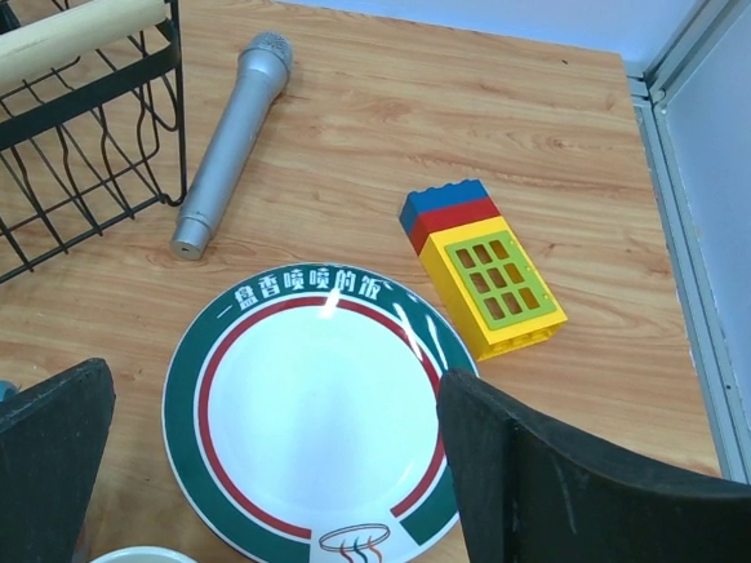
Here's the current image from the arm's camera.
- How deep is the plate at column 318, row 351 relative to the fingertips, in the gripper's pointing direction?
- Approx. 13.5 centimetres.
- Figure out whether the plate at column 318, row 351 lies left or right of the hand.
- Right!
